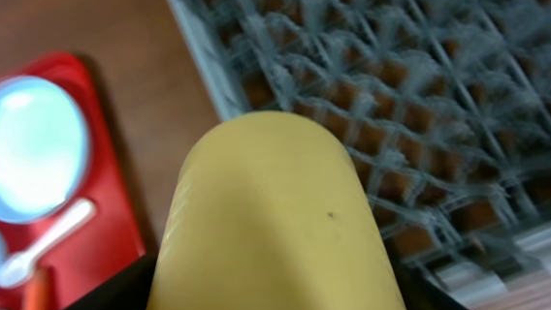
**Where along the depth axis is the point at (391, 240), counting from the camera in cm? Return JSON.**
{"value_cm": 32.4}

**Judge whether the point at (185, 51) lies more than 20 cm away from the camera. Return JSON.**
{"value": true}

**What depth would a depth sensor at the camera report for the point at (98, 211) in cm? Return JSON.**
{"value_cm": 38.3}

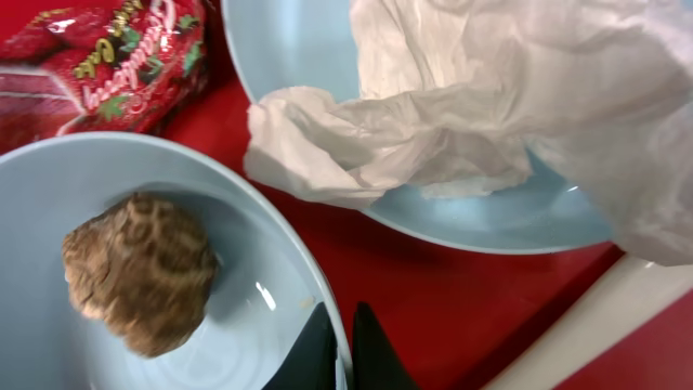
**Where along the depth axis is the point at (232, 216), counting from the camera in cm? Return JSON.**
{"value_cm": 10.4}

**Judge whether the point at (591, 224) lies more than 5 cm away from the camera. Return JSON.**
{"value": true}

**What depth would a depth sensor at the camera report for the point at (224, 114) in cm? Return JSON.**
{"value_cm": 13.4}

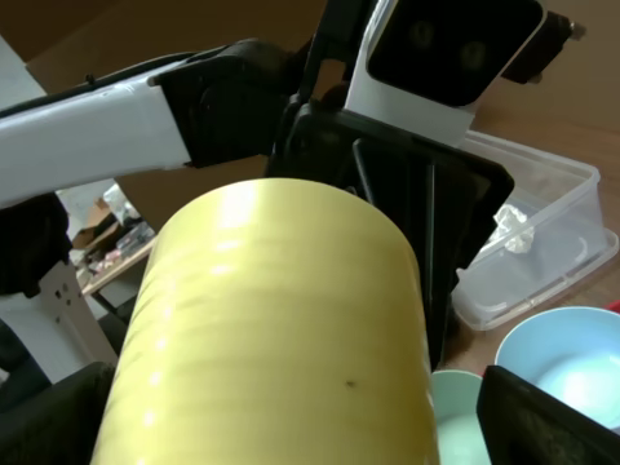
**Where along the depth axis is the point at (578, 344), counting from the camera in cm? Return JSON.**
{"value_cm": 38.8}

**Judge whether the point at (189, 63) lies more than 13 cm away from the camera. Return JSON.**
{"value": true}

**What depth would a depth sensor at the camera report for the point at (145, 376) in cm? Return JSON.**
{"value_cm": 6.9}

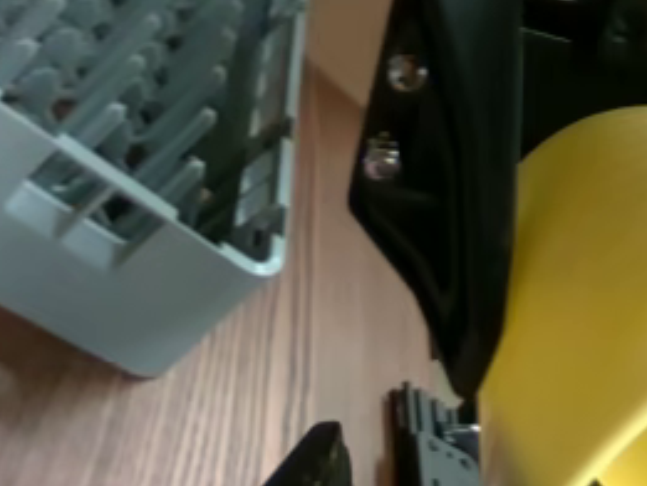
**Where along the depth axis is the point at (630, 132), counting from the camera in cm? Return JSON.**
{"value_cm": 11.5}

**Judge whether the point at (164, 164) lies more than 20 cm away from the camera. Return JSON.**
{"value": true}

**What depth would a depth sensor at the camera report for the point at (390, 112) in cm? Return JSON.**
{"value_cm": 15.3}

